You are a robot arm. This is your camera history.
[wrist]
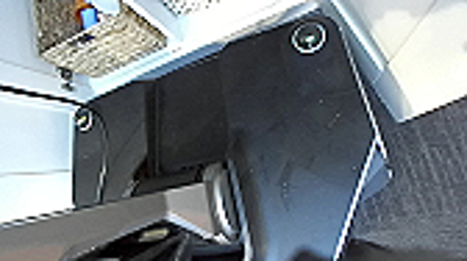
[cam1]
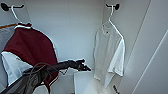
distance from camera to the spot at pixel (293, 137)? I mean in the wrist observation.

About 0.409 meters

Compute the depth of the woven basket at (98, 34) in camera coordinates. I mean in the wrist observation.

About 0.633 meters

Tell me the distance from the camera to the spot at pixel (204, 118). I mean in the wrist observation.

About 0.517 meters

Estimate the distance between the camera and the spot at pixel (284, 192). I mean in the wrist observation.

About 0.395 meters

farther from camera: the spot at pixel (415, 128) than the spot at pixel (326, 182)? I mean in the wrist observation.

Yes

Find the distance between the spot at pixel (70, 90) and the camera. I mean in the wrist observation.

About 0.779 meters

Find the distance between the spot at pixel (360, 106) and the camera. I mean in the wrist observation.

About 0.382 meters

